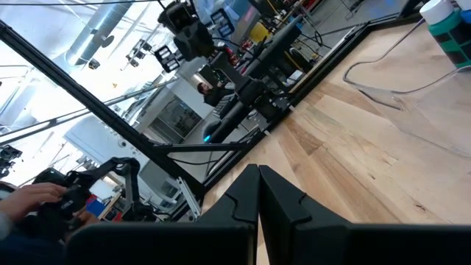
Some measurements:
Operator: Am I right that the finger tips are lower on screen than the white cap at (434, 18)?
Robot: yes
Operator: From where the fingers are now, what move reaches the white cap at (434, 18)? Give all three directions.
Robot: right: 23.4 cm, up: 8.6 cm, forward: 23.0 cm
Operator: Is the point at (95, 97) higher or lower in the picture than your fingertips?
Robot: higher
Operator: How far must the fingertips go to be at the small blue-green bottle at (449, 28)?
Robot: roughly 34.1 cm
